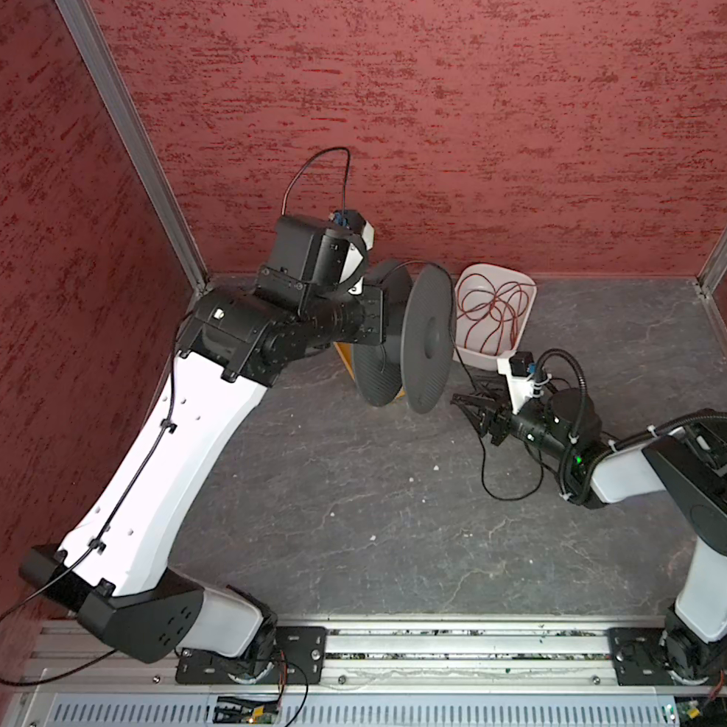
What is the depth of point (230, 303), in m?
0.440
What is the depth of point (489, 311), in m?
1.169
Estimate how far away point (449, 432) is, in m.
0.992
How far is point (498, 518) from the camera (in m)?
0.890
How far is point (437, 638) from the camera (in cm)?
78.0
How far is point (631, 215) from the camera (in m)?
1.128
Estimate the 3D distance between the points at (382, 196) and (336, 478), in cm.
56.3
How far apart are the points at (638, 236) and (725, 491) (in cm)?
77.7
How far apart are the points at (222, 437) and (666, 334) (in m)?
0.980
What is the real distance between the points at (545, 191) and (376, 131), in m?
0.357
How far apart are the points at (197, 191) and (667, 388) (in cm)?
103.4
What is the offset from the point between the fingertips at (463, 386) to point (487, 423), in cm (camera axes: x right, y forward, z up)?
3.2, -6.8, -4.9
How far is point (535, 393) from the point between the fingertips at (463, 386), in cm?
13.1
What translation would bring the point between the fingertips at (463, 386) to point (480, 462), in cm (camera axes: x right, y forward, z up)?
3.4, 6.7, -14.3
